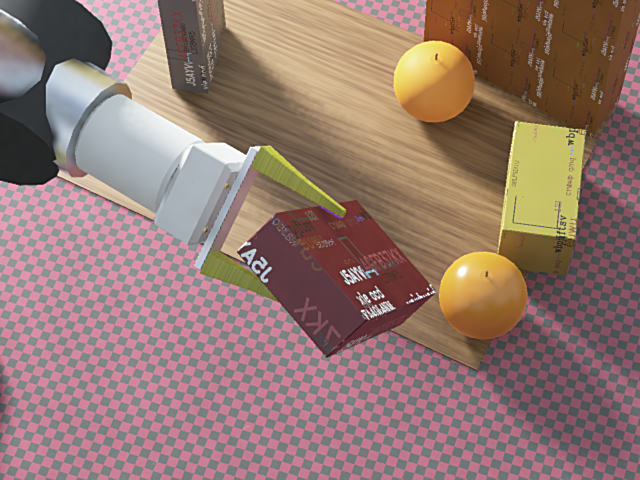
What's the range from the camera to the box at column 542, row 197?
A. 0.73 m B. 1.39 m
B

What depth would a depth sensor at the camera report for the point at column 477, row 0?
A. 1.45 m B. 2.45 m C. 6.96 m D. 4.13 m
A

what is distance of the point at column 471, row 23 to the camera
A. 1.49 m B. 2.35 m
A

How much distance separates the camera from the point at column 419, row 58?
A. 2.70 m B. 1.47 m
B

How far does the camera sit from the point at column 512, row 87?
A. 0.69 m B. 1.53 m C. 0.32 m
B

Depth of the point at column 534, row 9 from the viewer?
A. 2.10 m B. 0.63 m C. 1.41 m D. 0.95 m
C

